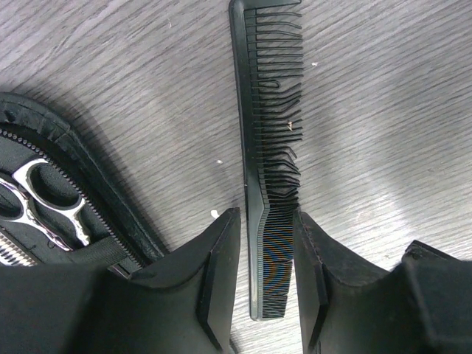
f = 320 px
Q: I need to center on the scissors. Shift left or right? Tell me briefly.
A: My answer: left.
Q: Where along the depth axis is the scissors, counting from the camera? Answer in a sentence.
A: I'd estimate 0.133 m.
